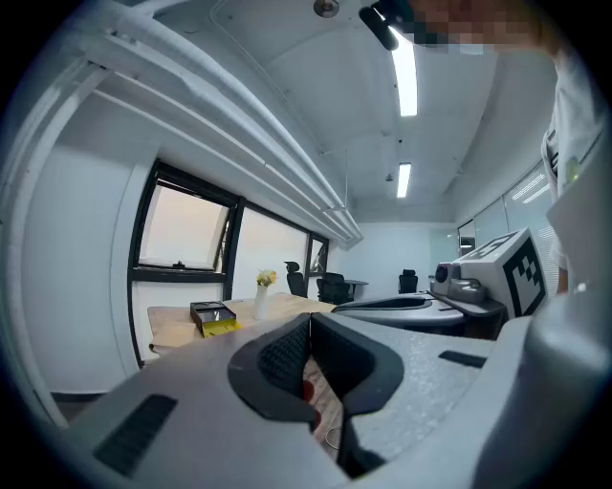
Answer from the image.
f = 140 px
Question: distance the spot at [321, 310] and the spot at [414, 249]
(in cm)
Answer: Roughly 364.1 cm

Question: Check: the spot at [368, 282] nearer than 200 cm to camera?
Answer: No

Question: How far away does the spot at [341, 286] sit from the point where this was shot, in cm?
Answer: Roughly 206.1 cm

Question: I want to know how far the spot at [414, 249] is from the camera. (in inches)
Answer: Roughly 136.8 in

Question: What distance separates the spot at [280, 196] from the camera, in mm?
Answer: Roughly 1721 mm

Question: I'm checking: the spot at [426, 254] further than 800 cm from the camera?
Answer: No

